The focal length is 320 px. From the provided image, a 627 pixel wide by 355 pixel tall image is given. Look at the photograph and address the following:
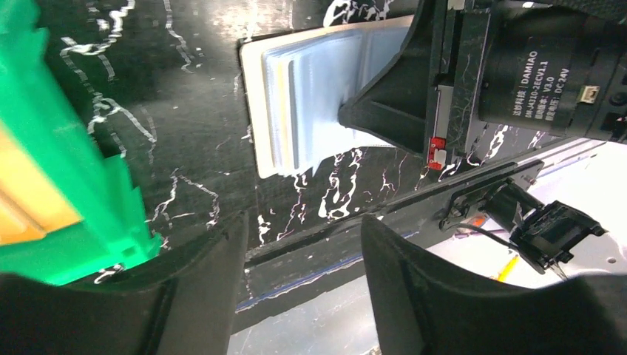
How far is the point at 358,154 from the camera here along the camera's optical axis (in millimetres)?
299

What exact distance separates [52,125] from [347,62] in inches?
6.71

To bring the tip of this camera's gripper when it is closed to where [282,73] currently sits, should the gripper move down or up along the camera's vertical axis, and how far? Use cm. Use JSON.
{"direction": "up", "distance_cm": 8.4}

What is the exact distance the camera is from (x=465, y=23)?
0.136 meters

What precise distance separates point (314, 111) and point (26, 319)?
206mm

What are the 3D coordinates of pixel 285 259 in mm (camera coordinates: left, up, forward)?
(25, -88, 356)

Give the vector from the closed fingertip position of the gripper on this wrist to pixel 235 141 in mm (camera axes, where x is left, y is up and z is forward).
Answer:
(49, 46, 80)

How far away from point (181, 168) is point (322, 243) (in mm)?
198

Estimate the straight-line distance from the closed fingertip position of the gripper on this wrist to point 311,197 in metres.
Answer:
0.158

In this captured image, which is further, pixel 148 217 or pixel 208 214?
pixel 208 214

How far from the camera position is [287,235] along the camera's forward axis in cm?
32.8

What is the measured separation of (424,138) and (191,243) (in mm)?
134

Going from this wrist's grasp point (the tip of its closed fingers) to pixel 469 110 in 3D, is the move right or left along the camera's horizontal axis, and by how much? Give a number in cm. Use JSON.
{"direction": "right", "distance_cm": 8.0}

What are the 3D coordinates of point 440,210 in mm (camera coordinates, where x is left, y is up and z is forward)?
(-190, -42, 456)

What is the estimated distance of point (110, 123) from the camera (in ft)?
0.598

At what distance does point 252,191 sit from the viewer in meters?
0.267

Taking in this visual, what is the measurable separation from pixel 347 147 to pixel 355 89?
5.4 cm

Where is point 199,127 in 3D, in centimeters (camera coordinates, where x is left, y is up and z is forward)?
(7.1, 3.5, 20.9)

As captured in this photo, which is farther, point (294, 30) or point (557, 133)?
point (294, 30)

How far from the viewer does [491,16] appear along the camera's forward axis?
131 mm

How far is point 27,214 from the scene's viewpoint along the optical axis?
0.575 feet

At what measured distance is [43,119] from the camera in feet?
0.324

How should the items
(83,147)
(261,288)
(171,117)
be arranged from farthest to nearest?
(261,288) > (171,117) > (83,147)

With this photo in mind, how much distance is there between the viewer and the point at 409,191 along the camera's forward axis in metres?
0.384

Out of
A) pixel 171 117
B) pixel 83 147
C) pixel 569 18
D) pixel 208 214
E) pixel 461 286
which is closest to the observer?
pixel 461 286

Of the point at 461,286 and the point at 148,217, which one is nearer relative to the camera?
the point at 461,286

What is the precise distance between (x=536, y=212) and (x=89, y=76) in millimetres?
514
